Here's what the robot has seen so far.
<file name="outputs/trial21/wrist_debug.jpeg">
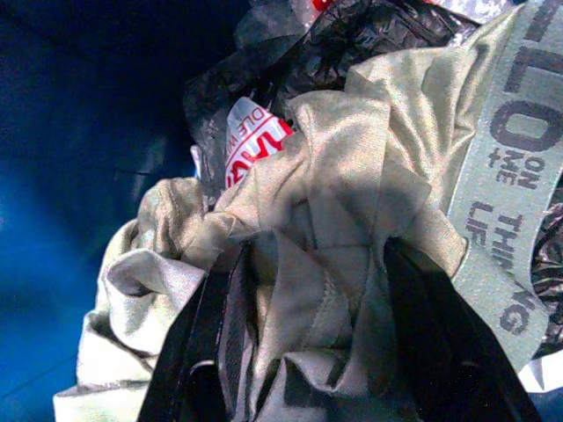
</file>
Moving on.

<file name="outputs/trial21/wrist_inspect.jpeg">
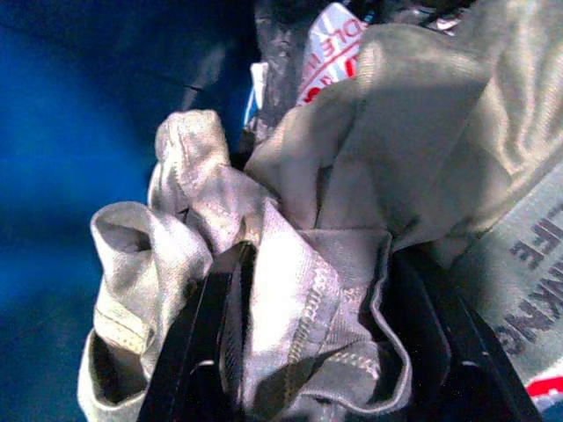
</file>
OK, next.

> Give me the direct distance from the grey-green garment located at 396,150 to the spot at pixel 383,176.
0.8 cm
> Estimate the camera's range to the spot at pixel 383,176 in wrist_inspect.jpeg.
9.7 cm
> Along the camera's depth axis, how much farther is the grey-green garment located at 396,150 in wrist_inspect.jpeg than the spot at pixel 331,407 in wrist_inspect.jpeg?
2.0 cm
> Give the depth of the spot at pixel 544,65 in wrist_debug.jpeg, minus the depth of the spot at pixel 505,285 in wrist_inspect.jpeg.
2.6 cm
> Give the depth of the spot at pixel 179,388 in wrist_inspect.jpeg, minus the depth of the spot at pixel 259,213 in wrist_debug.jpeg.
-5.6 cm
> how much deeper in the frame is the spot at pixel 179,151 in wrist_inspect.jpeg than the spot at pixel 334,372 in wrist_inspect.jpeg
5.4 cm
